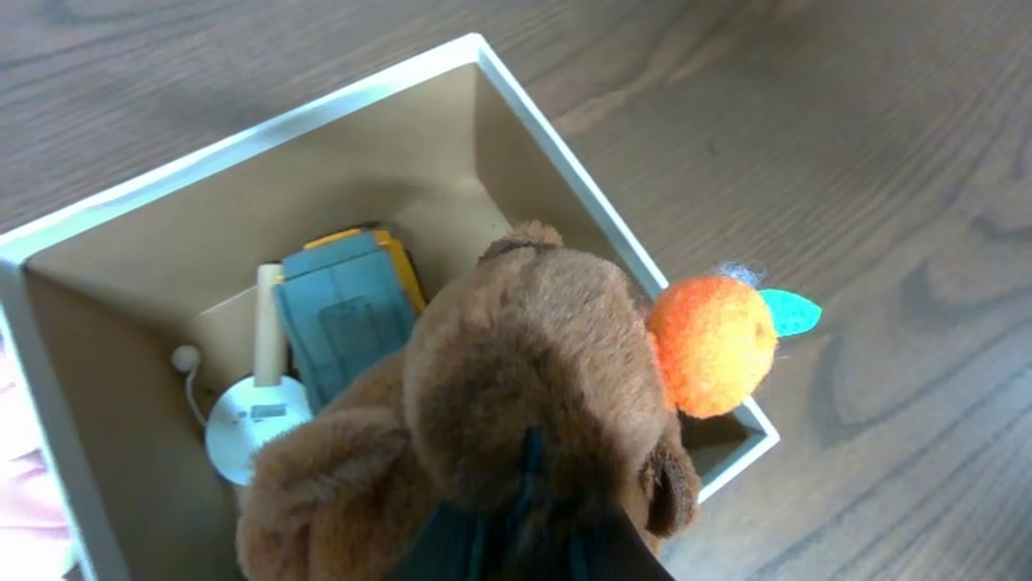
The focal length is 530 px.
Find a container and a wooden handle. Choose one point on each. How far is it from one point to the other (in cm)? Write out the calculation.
Container: at (428, 152), depth ≈ 24.1 cm
Wooden handle: at (270, 339), depth ≈ 23.8 cm
Offset in the image plane ≈ 11.2 cm
Depth offset = 24.1 - 23.8 = 0.3 cm
Total distance = √(offset in the image plane² + depth offset²) = √(11.2² + 0.3²) = 11.2 cm
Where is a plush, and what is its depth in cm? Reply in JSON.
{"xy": [524, 360], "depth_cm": 8.1}
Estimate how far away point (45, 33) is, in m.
0.311
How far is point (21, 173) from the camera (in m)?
0.280
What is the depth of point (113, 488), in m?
0.160
